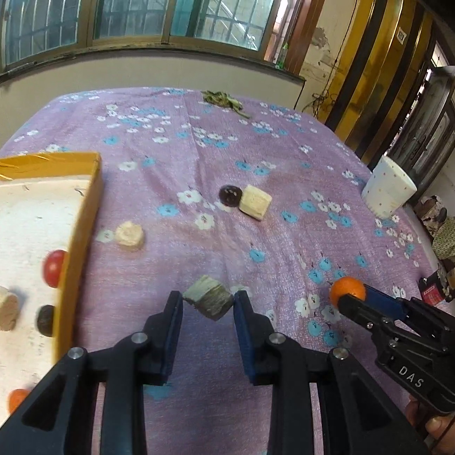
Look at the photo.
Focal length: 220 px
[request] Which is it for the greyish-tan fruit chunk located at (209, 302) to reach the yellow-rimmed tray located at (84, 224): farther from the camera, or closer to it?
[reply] farther
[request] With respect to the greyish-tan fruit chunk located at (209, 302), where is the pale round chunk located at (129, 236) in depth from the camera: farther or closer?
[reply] farther
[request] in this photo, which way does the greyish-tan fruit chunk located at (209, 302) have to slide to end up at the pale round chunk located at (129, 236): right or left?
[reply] left
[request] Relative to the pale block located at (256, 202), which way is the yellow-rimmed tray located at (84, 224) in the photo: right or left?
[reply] left
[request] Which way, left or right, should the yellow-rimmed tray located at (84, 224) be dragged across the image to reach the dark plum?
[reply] right
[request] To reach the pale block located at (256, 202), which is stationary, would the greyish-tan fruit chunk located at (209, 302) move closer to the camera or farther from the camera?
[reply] farther
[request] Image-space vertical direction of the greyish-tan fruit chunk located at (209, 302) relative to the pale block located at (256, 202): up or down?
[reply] down
